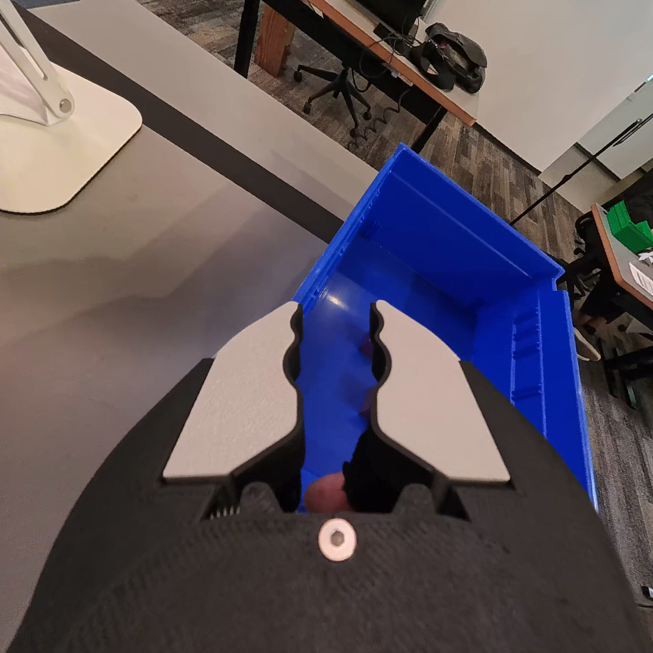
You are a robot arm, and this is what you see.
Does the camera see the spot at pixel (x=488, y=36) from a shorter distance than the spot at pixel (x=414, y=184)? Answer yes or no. No.
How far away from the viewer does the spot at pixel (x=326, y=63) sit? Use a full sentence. The z-distance from the camera to the spot at pixel (x=326, y=63) is 2.83m.
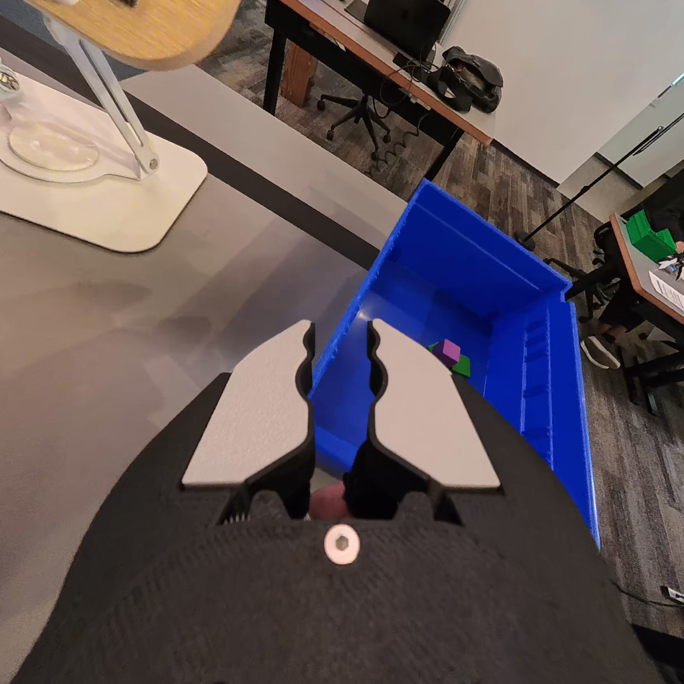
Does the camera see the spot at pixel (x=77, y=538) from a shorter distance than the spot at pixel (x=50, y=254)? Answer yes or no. Yes.
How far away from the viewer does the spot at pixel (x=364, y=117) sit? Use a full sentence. The z-distance from the camera to the spot at pixel (x=364, y=117) is 2.34m.
